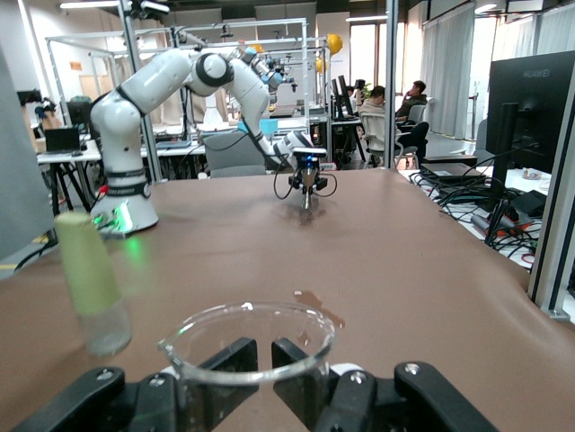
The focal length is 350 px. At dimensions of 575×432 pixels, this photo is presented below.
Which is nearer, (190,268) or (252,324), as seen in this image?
(252,324)

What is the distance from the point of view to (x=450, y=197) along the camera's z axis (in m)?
1.169

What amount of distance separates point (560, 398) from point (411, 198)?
0.878 m

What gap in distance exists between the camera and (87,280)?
52.4cm

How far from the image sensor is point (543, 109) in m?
0.962

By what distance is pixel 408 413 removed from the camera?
0.314ft

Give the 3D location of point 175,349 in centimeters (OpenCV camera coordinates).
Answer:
(-3.7, 4.3, 11.2)

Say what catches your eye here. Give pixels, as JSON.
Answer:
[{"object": "clear glass tumbler", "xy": [248, 346]}]

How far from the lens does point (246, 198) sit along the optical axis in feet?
4.570

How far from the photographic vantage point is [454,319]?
609 millimetres

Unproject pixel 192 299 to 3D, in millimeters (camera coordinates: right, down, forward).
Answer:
(-199, 168, 715)

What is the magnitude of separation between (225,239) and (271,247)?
0.151 meters

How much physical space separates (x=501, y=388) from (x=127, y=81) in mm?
1136

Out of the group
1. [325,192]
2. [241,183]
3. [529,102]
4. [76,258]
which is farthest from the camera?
[241,183]

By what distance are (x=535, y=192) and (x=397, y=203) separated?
417 millimetres

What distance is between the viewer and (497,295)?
66.4 centimetres

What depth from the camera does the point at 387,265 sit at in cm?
80.4

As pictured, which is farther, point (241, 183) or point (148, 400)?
point (241, 183)
